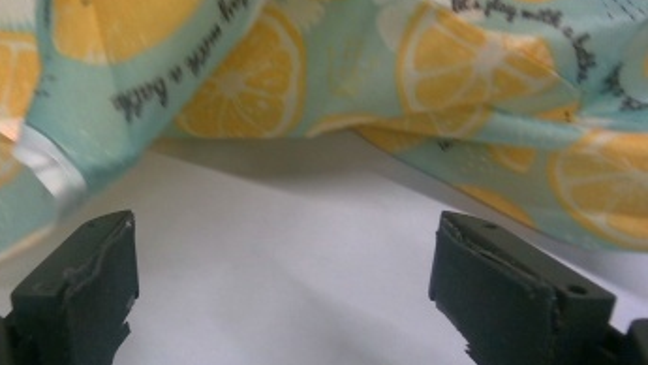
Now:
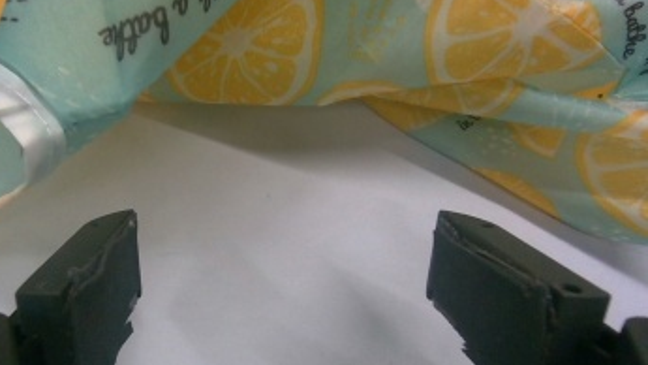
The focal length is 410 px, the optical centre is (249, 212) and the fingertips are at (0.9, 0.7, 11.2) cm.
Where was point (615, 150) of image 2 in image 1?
[581, 164]
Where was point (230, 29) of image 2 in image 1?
[224, 72]
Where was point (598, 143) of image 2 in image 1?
[566, 159]
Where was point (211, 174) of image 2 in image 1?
[214, 201]
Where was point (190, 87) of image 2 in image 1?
[192, 125]
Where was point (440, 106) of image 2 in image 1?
[420, 130]
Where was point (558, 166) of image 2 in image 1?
[532, 181]
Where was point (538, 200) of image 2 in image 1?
[516, 213]
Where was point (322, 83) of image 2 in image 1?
[308, 117]
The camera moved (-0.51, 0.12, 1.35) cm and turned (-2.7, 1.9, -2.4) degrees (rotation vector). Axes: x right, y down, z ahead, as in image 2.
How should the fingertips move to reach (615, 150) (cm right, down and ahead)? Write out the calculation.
Same point in image 1: (581, 164)
Lens distortion: small
Corrected for the turn = (581, 164) rotated by (2.7, -1.9, 2.4) degrees = (563, 159)
Parallax in x = 563 - 615 = -52 px
Pixels from centre = 563 - 249 = 314 px
Depth = (focal length × move right - pixels from centre × move ahead) / parallax = (410 × (-0.51) - 314 × 1.35) / (-52) = (-209.1 - 423.9) / (-52) = -633 / (-52) = 12.2 cm
Right of the camera = (x - centre x) × depth / focal length = (615 - 249) × 12.2 / 410 = 10.9 cm
Down from the camera = (y - centre y) × depth / focal length = (150 - 212) × 12.2 / 410 = -1.8 cm
From the fingertips = (right, down, depth) - fingertips = (10.9, -1.8, 12.2) - (0.9, 0.7, 11.2) = (10.0, -2.5, 1.0) cm
Between the fingers? no
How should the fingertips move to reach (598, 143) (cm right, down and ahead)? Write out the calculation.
Same point in image 1: (566, 159)
Lens distortion: small
Corrected for the turn = (566, 159) rotated by (2.7, -1.9, 2.4) degrees = (549, 154)
Parallax in x = 549 - 598 = -49 px
Pixels from centre = 549 - 249 = 300 px
Depth = (focal length × move right - pixels from centre × move ahead) / parallax = (410 × (-0.51) - 300 × 1.35) / (-49) = (-209.1 - 405) / (-49) = -614.1 / (-49) = 12.5 cm
Right of the camera ≈ 10.8 cm
Down from the camera ≈ -2.1 cm
From the fingertips = (right, down, depth) - fingertips = (10.8, -2.1, 12.5) - (0.9, 0.7, 11.2) = (9.9, -2.8, 1.3) cm
Between the fingers? no
